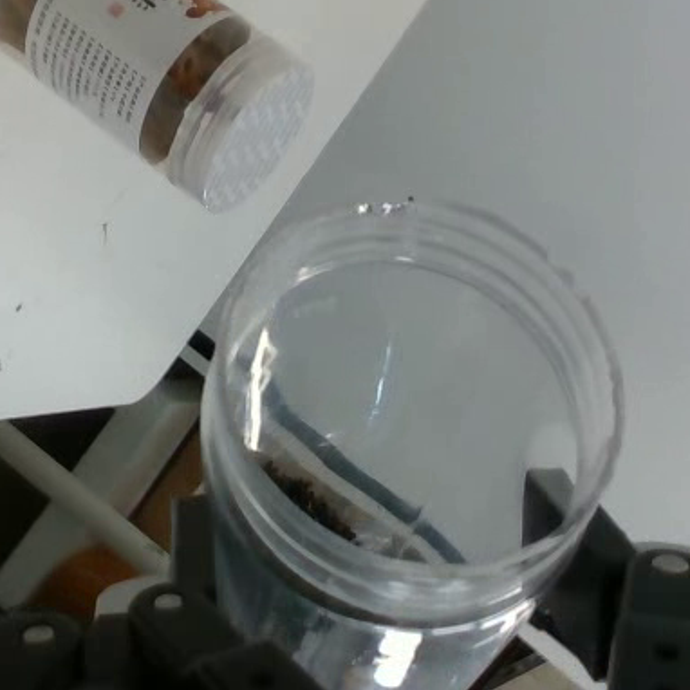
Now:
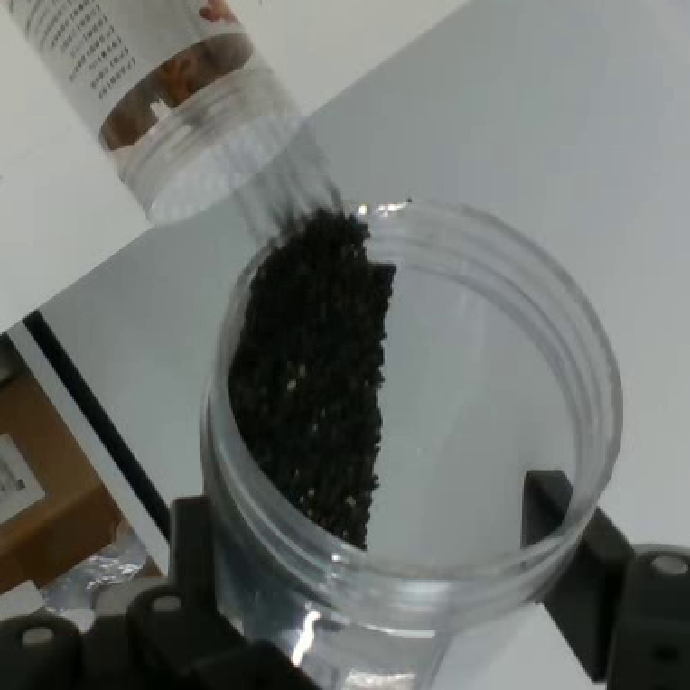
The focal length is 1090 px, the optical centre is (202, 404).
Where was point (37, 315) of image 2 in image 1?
[200, 335]
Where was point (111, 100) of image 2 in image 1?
[137, 119]
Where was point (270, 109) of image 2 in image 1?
[277, 71]
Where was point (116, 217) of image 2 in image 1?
[232, 221]
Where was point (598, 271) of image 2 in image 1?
out of view
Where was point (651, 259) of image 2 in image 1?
out of view
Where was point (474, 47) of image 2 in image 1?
out of view
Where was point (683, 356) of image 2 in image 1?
out of view
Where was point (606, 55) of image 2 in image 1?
out of view
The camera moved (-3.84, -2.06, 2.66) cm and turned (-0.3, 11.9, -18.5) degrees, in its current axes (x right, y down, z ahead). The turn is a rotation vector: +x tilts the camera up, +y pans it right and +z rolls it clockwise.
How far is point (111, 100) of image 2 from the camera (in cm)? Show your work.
Same point in image 1: (137, 119)
Lens distortion: small
Corrected for the turn = (137, 119) rotated by (0.3, -11.9, 18.5) degrees = (7, 63)
Shift in x = 7 − 111 = -104 px
Pixels from centre = 7 − 202 = -195 px
Depth = (focal length × move right − pixels from centre × move ahead) / shift = (1090 × (-3.84) − (-195) × 2.66) / (-104) = (-4185.6 − (-518.7)) / (-104) = -3666.9 / (-104) = 35.3 cm
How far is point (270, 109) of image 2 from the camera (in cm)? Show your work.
Same point in image 1: (277, 71)
Lens distortion: small
Corrected for the turn = (277, 71) rotated by (0.3, -11.9, 18.5) degrees = (157, 70)
Shift in x = 157 − 270 = -113 px
Pixels from centre = 157 − 202 = -45 px
Depth = (focal length × move right − pixels from centre × move ahead) / shift = (1090 × (-3.84) − (-45) × 2.66) / (-113) = (-4185.6 − (-119.7)) / (-113) = -4065.9 / (-113) = 36.0 cm
